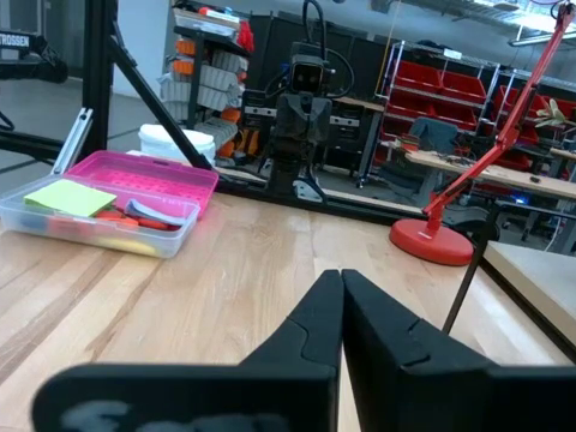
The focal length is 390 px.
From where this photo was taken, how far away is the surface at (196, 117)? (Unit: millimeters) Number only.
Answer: 2694
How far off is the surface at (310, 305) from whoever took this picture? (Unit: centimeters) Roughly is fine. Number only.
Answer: 8
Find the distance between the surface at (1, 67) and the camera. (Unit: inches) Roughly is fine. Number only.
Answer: 28
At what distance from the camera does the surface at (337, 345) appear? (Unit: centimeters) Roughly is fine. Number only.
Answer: 6
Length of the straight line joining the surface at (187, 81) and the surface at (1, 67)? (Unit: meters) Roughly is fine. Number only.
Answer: 1.95
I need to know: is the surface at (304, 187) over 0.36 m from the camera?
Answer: yep
